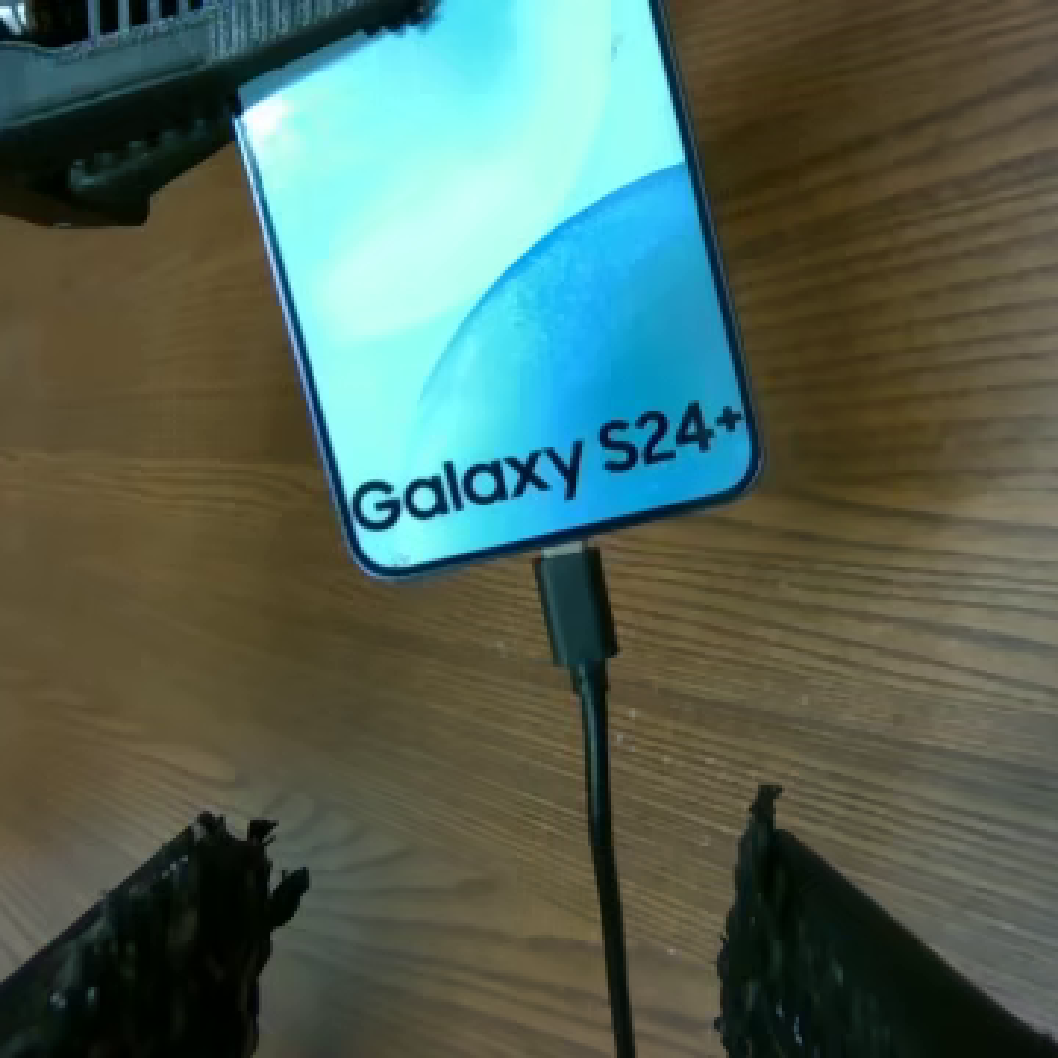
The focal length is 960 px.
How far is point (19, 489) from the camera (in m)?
0.721
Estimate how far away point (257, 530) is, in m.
0.502
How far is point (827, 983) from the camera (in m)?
0.071
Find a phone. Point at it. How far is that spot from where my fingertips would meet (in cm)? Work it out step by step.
Where the fingertips would meet: at (506, 875), depth ≈ 9.5 cm
Phone: at (489, 224), depth ≈ 16.4 cm
Ahead = object depth - fingertip depth = 16.4 - 9.5 = 6.9 cm
Right of the fingertips ≈ -0.3 cm
Down from the fingertips ≈ -8.7 cm
Total distance = √(ahead² + right² + down²) = √(6.9² + (-0.3)² + (-8.7)²) = 11.1 cm
